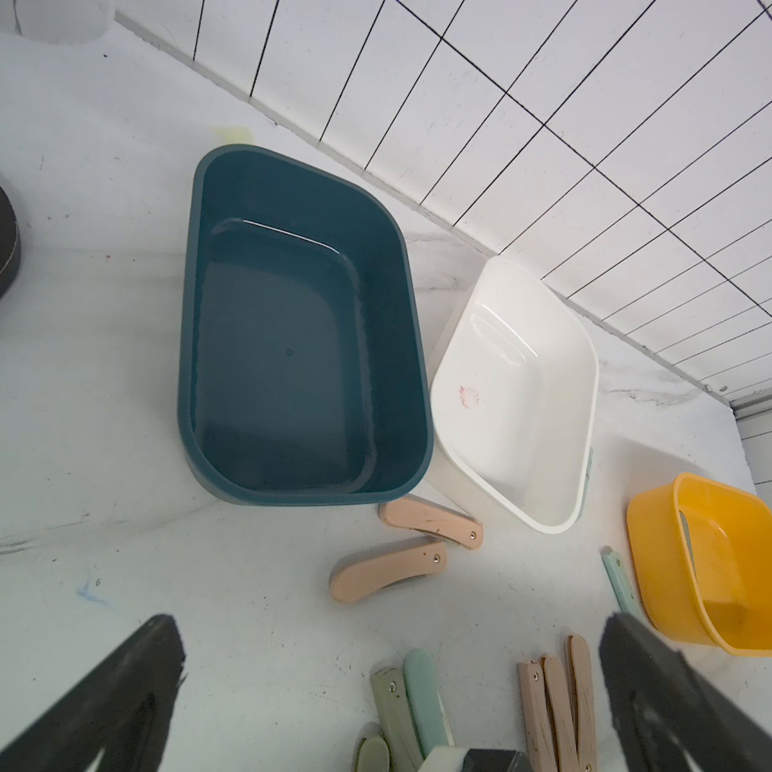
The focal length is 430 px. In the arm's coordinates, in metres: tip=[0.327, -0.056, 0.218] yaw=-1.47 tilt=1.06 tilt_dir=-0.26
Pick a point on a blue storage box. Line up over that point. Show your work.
Blue storage box: pixel (302, 173)
Where the gripper would land: (191, 632)
Error right in the picture ≈ 0.011 m
Error up in the picture ≈ 0.293 m
Picture right, in the arm's axes = (cos(yaw), sin(yaw)) = (cos(-1.47), sin(-1.47)) = (0.101, -0.995)
Picture up, in the arm's axes = (-sin(yaw), cos(yaw)) = (0.995, 0.101)
Move = error right × picture right + error up × picture up = 0.011 × (0.101, -0.995) + 0.293 × (0.995, 0.101) = (0.293, 0.019) m
New position = tip + move = (0.327, -0.056) + (0.293, 0.019) = (0.620, -0.037) m
Distance to move = √(0.293² + 0.019²) = 0.294 m
Lined up to begin with (within 0.02 m)? 0.294 ≥ 0.02, so no
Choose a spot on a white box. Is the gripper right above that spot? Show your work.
White box: pixel (578, 334)
Where the gripper would land: (191, 632)
Error right in the picture ≈ 0.333 m
Error up in the picture ≈ 0.269 m
Picture right, in the arm's axes = (cos(yaw), sin(yaw)) = (cos(-1.47), sin(-1.47)) = (0.101, -0.995)
Picture up, in the arm's axes = (-sin(yaw), cos(yaw)) = (0.995, 0.101)
Move = error right × picture right + error up × picture up = 0.333 × (0.101, -0.995) + 0.269 × (0.995, 0.101) = (0.301, -0.304) m
New position = tip + move = (0.327, -0.056) + (0.301, -0.304) = (0.628, -0.360) m
Distance to move = √(0.301² + (-0.304)²) = 0.428 m
Lined up (within 0.02 m)? 0.428 ≥ 0.02, so no
